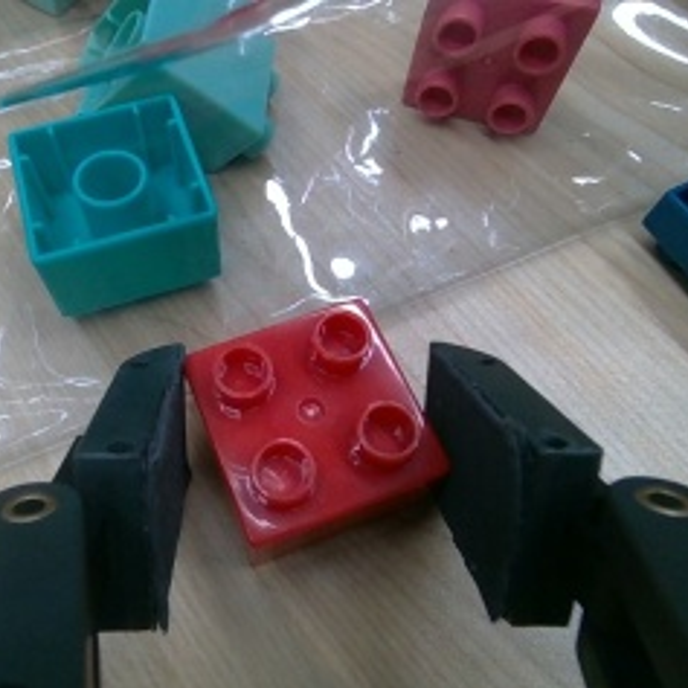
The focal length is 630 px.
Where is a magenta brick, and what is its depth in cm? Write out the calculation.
Location: (497, 47)
Endpoints: (410, 68), (567, 68)
Span in pixels = 567 - 410 = 157 px
Actual span ≈ 3.1 cm
Depth = focal length × actual span / span in pixels = 630 × 3.1 / 157 = 12.4 cm
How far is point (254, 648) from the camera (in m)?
0.098
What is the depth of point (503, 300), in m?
0.125
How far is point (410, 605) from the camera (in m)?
0.100
